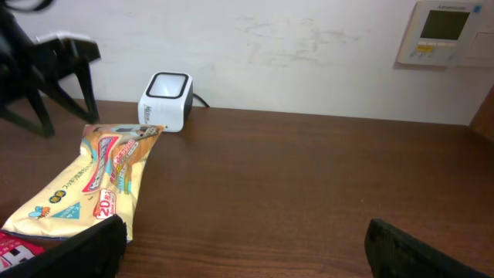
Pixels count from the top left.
Q: Would you need to slide right to line up with the yellow packet? Yes or no?
A: No
Q: Say the depth of the yellow packet. A rough figure will do.
A: The depth is 30 cm.
